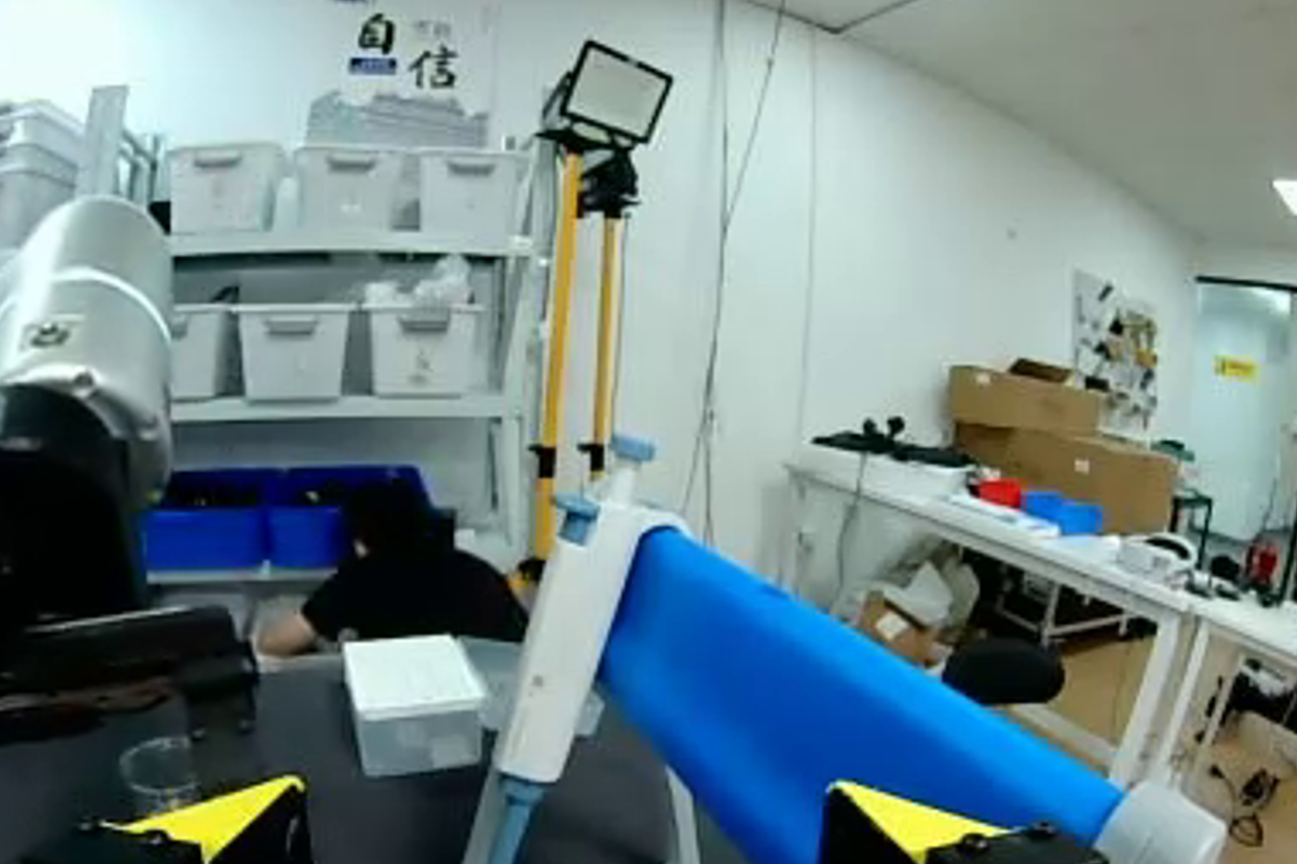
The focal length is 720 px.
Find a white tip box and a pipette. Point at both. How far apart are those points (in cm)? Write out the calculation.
White tip box: pixel (414, 701), depth ~ 54.6 cm
Pipette: pixel (540, 708), depth ~ 28.2 cm
Gap in the image plane ~ 12.6 cm
Depth gap = 54.6 - 28.2 = 26.4 cm
Total distance = sqrt(gap in the image plane**2 + depth gap**2) = sqrt(12.6**2 + 26.4**2) = 29.3 cm
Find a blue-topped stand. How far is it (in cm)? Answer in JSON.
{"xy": [831, 732], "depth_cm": 16.6}
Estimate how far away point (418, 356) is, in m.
1.70
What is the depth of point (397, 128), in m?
2.02
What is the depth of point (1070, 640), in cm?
277.6
